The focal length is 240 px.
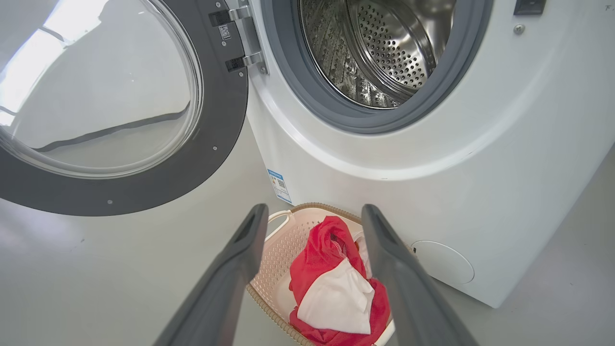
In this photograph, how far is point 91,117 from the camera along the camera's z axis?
36.9cm

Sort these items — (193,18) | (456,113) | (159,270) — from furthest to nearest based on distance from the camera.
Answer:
(159,270) → (193,18) → (456,113)

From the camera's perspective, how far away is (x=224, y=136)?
489 millimetres

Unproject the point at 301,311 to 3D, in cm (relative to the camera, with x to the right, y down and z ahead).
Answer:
(-1.0, 21.8, 42.7)

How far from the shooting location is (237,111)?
48.1 centimetres

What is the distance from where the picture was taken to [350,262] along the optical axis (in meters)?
0.424

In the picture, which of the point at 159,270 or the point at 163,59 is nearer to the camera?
the point at 163,59

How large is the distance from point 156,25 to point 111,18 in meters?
0.058

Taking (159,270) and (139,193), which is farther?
(159,270)

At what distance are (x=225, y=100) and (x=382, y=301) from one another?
0.476m

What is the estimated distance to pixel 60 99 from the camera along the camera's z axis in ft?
1.107

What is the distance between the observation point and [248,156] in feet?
3.555

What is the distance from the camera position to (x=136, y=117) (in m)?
0.402

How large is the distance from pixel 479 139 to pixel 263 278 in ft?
1.413

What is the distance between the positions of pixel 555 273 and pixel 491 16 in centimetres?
52.9

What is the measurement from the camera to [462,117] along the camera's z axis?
285 millimetres

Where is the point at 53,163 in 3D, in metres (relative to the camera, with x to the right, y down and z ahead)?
(-0.402, -0.043, 0.360)

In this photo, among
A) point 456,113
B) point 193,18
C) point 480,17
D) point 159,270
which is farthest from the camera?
point 159,270

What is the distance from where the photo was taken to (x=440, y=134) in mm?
316

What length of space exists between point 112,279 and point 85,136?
1.634 ft

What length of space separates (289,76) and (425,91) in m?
0.250

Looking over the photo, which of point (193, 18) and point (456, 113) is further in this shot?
point (193, 18)

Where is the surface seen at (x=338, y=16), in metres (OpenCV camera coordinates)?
(0.088, -0.485, 0.651)
